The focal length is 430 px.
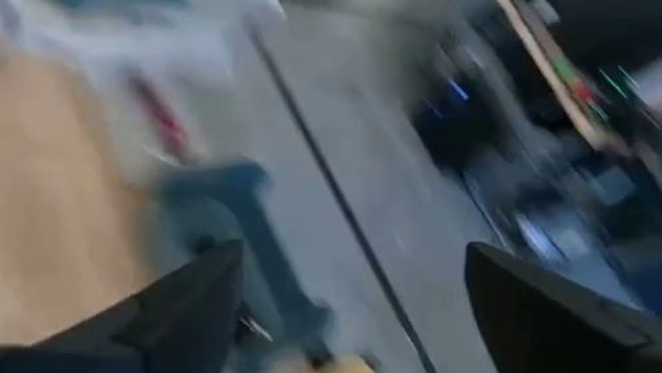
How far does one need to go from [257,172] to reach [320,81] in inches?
79.32

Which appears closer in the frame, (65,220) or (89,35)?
(89,35)

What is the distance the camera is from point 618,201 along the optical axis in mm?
3025

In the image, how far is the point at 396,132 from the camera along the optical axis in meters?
2.719

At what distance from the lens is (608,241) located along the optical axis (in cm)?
320.2

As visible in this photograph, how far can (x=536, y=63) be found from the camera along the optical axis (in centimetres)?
261.7

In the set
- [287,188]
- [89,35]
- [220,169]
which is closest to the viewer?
[89,35]

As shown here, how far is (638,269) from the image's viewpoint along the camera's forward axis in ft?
11.101

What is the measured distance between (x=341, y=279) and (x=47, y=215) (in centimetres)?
152.5

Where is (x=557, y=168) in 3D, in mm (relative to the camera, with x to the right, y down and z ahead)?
(1521, -121, 2945)

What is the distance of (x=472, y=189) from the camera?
3.063 meters

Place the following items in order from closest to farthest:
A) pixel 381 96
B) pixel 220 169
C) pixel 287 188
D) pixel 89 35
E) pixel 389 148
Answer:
1. pixel 89 35
2. pixel 220 169
3. pixel 287 188
4. pixel 389 148
5. pixel 381 96

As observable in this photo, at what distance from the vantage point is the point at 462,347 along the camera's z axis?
7.161ft

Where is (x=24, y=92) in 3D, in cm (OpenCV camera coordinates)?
(-29.9, -9.2, 41.0)

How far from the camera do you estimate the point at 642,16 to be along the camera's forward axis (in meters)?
2.552

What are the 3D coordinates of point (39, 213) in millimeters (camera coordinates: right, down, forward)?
(-258, 24, 372)

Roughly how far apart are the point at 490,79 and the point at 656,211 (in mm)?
1485

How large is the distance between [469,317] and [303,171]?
1223 millimetres

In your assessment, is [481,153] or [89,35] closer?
[89,35]

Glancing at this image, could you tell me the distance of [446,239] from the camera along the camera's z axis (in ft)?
8.355

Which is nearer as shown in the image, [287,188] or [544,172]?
[287,188]

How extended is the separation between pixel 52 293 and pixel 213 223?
6.81 inches

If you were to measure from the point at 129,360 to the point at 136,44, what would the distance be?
0.153 m
